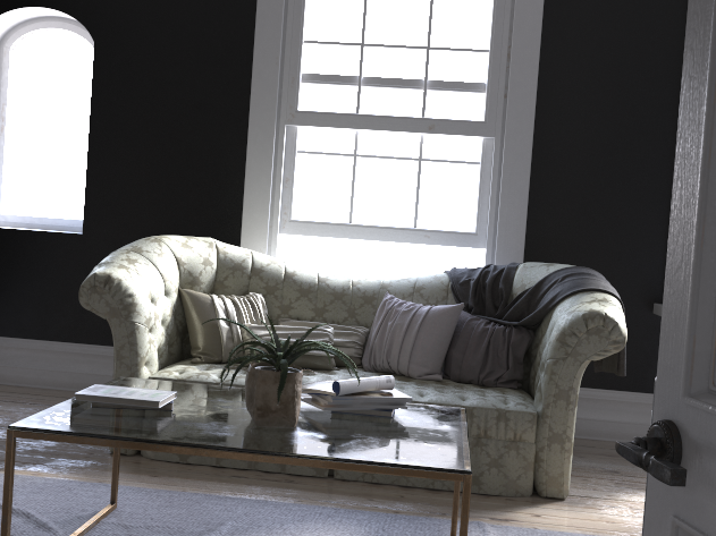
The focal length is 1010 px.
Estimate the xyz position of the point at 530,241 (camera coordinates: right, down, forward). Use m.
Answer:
(1.12, -0.17, 6.58)

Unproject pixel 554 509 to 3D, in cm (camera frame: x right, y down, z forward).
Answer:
(93, 114, 478)

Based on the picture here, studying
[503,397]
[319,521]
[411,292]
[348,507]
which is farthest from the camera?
[411,292]

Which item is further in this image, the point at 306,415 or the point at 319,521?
the point at 319,521

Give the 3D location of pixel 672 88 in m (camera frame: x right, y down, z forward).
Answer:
(2.01, -1.15, 6.47)

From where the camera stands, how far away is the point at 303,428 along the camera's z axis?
343 cm

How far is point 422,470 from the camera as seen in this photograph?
3.01 metres

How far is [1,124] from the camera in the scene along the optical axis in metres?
7.18

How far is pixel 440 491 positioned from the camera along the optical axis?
4962mm

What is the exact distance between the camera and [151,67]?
22.2 feet

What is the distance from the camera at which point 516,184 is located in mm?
6442

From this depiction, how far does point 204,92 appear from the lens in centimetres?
674

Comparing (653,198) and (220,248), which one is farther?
(653,198)

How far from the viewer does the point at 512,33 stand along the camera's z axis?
6.46 metres

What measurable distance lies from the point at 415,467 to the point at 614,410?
3849 mm

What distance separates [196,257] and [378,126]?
1.52m

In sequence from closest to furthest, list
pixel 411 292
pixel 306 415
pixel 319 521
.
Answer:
pixel 306 415, pixel 319 521, pixel 411 292

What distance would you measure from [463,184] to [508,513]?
8.41ft

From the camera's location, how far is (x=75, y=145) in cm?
718

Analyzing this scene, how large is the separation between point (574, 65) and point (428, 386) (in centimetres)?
248

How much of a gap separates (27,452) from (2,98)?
10.3 feet

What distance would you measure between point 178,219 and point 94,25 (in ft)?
4.73

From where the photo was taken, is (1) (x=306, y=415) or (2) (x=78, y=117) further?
(2) (x=78, y=117)
